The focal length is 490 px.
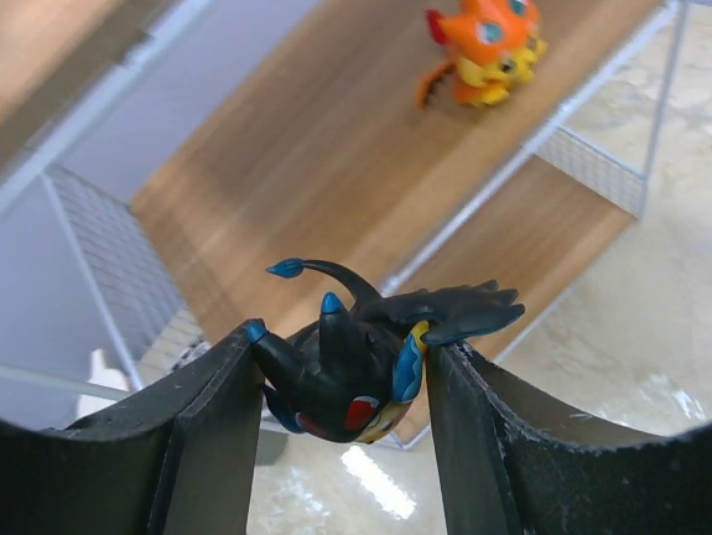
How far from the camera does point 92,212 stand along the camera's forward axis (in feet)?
0.935

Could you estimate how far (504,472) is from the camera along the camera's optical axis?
0.065m

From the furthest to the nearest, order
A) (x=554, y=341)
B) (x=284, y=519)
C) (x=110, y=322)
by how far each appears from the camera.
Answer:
(x=284, y=519), (x=554, y=341), (x=110, y=322)

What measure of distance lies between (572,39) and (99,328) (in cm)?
58.4

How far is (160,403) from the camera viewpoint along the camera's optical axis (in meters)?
0.082

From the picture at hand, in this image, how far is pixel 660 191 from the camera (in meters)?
0.444

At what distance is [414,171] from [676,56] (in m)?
0.393

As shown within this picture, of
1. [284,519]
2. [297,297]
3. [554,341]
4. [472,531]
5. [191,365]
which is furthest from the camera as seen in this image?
[284,519]

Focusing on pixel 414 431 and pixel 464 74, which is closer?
pixel 464 74

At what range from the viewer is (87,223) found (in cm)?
26.9

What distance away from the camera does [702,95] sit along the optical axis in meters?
0.461

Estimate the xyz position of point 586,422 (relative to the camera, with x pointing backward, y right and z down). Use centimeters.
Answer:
(-7.1, 3.4, 2.3)

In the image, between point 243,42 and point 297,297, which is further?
point 243,42

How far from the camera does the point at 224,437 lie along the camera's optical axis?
0.284ft

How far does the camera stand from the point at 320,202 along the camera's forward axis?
0.271 m

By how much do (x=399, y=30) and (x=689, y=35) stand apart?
0.376 metres

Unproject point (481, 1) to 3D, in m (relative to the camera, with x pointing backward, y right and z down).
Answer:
(-0.194, 0.050, -0.106)

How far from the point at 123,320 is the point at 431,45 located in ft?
0.725

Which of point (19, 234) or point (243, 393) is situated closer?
point (243, 393)

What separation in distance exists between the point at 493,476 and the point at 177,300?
25.6 centimetres

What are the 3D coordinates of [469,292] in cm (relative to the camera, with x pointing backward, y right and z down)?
(-13.6, 3.2, 0.7)

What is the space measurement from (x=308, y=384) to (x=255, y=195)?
200 millimetres

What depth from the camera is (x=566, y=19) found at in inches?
9.78
